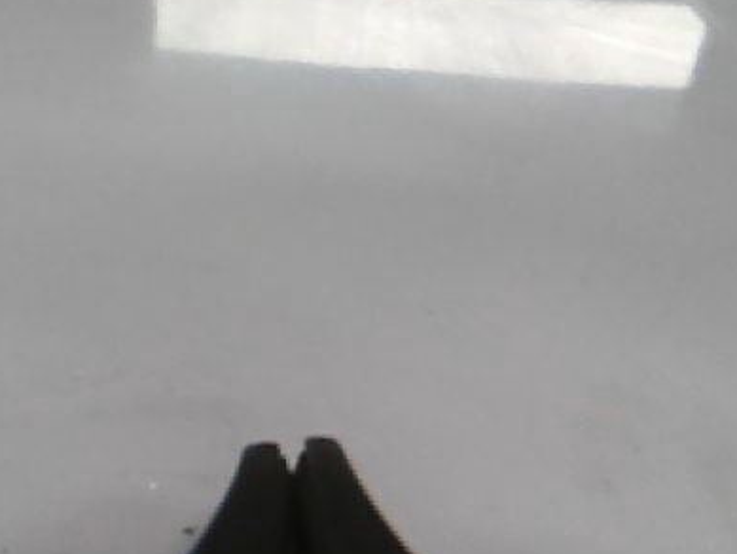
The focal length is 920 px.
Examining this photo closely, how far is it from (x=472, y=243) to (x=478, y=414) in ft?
0.10

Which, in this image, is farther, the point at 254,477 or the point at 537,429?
the point at 537,429

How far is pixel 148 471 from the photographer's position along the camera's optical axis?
155 mm

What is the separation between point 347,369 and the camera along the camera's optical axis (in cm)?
16.3

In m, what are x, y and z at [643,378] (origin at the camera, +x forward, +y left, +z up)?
(0.168, -0.048, -0.018)

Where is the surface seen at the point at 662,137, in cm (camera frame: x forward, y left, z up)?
(17.4, -5.3, 2.6)

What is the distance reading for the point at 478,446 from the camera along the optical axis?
6.38 inches

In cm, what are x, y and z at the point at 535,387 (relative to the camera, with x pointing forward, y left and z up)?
(16.5, -2.9, -1.9)

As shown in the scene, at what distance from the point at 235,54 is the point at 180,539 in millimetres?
86

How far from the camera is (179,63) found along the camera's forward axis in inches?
6.58

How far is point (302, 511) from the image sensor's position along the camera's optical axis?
0.309 ft

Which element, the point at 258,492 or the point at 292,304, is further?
the point at 292,304

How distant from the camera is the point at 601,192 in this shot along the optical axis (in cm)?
17.2

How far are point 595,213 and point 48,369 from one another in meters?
0.10

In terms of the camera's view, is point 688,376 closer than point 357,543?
No

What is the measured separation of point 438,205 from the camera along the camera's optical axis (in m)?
0.17

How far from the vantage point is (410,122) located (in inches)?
6.70

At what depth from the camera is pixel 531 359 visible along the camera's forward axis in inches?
6.54

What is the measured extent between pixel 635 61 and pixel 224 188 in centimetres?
8.0

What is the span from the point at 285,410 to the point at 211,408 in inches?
0.50
